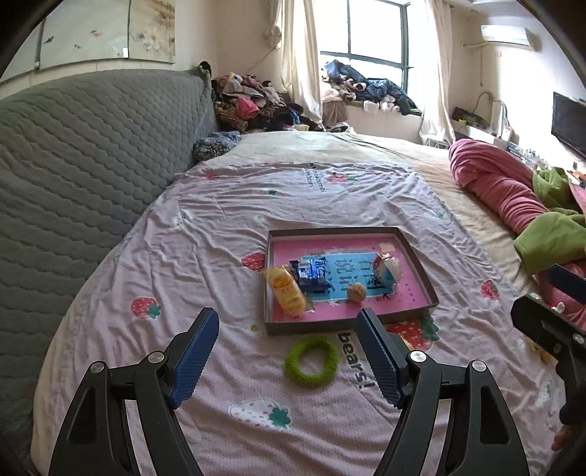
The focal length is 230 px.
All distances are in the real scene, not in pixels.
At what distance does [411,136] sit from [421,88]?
0.795 metres

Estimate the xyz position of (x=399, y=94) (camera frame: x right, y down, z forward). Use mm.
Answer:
(1372, -1965, 2090)

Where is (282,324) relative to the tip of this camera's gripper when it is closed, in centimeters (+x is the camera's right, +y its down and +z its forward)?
(-1.0, 7.3, 19.4)

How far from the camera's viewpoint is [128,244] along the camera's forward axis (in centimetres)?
47.8

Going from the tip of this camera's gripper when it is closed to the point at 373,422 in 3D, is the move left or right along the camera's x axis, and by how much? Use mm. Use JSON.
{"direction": "right", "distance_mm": 108}

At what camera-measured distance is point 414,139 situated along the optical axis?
243.6 cm

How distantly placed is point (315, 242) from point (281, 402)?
1.112 feet

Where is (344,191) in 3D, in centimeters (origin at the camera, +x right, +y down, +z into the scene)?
(16.8, -18.3, 66.3)

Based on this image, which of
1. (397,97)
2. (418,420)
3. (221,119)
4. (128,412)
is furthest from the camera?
(397,97)

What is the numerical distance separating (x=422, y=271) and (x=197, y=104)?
1.446m

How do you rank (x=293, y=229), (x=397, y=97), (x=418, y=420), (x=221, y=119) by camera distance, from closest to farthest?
(x=418, y=420), (x=293, y=229), (x=221, y=119), (x=397, y=97)

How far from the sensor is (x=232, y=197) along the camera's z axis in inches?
25.84

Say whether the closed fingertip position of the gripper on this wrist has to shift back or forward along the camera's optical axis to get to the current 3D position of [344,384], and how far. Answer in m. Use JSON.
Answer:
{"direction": "forward", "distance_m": 0.138}

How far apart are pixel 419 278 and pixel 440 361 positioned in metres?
0.178

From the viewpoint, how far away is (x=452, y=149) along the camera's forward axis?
786mm

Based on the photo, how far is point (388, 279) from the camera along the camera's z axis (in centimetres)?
37.7

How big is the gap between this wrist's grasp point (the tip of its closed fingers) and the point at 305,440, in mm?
212

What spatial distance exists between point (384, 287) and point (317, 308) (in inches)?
5.38

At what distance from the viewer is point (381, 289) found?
39.8cm

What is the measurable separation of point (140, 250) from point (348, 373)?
1.720 ft

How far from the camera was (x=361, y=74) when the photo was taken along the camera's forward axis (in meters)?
2.236

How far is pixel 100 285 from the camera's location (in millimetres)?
380

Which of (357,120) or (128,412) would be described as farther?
(357,120)

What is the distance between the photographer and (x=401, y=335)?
1.055ft

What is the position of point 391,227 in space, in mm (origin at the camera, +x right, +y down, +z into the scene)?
(241, -56, 495)

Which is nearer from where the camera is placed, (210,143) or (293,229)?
(293,229)

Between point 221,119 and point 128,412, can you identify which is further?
point 221,119
